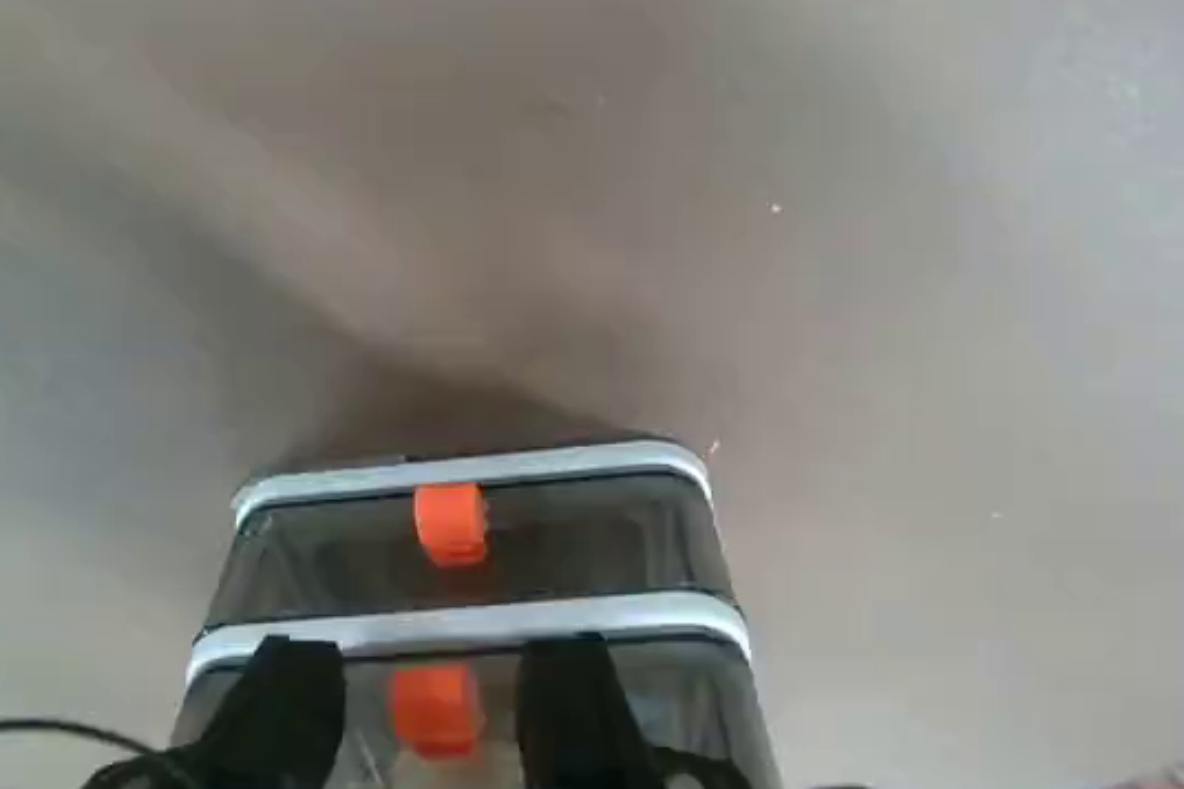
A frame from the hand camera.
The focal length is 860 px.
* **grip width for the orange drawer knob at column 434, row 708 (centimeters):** 1.7
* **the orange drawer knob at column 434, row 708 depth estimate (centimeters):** 16.1
